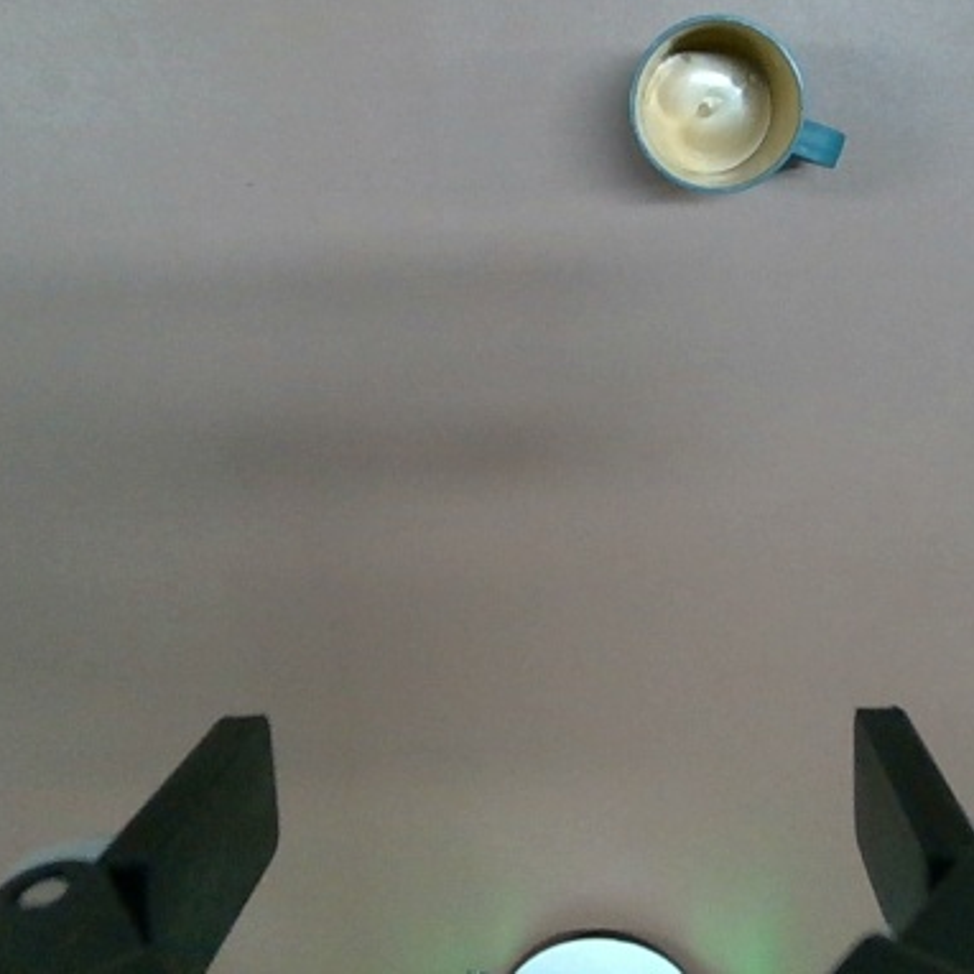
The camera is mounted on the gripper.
- Taking x to grow rightward, would the offset dx = x_object - x_centre for the cup be positive or negative?
- positive
- Which image half, right or left, should the arm drop a lid in so it shares a side with the cup?
- right
